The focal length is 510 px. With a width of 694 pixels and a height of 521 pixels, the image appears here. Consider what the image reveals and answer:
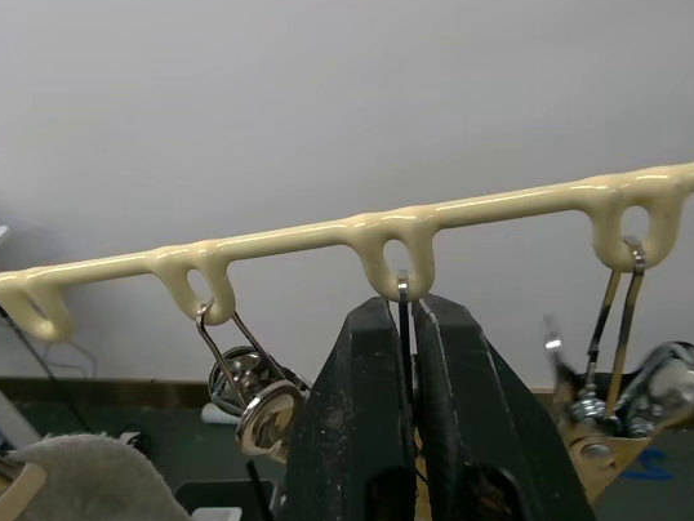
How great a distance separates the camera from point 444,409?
6.8 cm

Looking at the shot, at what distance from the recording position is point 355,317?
0.086 m

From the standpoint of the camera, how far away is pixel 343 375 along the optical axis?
0.072 meters

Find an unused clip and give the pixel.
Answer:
(248, 395)

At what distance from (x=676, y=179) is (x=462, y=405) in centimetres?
6.0

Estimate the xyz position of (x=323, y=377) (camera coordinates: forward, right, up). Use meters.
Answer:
(0.076, -0.004, -0.017)

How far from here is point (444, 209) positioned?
9.5cm

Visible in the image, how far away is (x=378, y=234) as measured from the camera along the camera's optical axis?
9.7 cm

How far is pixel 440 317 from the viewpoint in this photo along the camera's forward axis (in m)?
0.084

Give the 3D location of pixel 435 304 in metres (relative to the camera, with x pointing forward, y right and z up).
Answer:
(0.088, 0.016, -0.008)

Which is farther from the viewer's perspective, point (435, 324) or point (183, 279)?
point (183, 279)

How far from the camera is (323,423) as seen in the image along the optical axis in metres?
0.066

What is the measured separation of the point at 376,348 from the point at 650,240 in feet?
0.203

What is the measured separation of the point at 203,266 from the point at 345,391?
0.055 meters

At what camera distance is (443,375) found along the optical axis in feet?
0.237
